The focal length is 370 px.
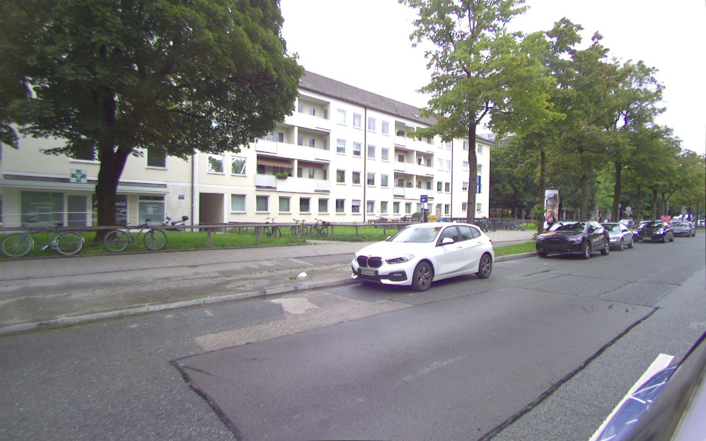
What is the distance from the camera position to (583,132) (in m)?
21.8

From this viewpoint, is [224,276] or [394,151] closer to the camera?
[224,276]

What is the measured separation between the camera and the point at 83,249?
10965 mm

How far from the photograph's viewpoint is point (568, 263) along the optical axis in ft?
40.6

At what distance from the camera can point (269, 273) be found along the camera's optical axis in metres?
9.15

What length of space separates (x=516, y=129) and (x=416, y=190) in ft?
97.0

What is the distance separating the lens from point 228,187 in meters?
29.0

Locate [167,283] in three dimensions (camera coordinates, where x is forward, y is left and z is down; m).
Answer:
(7.72, 3.83, 1.38)

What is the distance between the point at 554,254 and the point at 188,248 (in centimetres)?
1451

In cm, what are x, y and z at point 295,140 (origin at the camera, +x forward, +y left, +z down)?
(3318, 477, -663)

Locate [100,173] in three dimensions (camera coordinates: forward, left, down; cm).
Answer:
(1235, 836, -139)

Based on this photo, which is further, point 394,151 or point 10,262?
point 394,151

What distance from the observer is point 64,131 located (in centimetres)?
1036

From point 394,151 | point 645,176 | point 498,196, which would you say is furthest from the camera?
point 498,196

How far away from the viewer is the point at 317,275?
899 centimetres

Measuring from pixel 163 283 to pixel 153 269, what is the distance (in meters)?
1.57

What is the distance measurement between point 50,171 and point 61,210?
2.28 metres

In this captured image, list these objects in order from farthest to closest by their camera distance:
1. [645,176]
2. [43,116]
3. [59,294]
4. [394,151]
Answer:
[394,151] → [645,176] → [43,116] → [59,294]

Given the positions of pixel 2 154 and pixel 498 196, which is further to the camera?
pixel 498 196

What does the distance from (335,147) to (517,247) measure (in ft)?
74.2

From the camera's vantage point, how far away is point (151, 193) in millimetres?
25313

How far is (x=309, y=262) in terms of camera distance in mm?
10853

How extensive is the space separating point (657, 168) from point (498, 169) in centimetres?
3259
